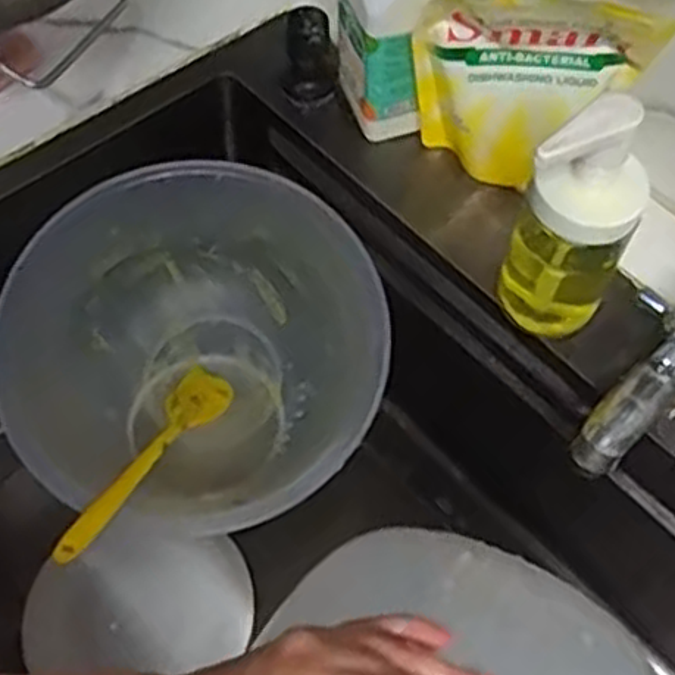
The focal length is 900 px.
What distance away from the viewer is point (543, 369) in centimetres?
54.4

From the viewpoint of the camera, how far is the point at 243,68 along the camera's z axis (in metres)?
0.651

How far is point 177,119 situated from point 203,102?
2.2 cm

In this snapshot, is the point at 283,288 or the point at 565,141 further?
the point at 283,288

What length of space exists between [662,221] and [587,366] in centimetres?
11.0

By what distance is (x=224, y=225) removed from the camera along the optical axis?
2.184 feet

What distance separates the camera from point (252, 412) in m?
0.680

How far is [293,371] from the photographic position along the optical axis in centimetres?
68.4

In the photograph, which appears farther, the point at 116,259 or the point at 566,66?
the point at 116,259

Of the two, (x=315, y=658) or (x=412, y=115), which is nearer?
(x=315, y=658)

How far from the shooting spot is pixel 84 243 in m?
0.629

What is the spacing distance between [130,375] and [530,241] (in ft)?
1.101

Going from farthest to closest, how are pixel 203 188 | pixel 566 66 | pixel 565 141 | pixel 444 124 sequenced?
pixel 203 188
pixel 444 124
pixel 566 66
pixel 565 141

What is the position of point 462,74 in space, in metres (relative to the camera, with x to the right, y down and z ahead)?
(0.074, -0.156, 0.526)

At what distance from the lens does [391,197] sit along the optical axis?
0.622 metres

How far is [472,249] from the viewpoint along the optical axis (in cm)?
63.1

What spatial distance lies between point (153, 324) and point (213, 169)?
136 millimetres

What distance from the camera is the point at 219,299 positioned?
0.694 meters

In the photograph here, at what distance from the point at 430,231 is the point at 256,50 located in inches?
7.31

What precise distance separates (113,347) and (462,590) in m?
0.366

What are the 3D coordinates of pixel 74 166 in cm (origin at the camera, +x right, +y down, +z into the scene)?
(-17.8, -11.6, 62.2)

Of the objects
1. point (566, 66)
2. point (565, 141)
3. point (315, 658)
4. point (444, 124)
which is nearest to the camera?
point (315, 658)

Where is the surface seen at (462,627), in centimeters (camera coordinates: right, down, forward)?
(5.6, 12.9, 40.8)
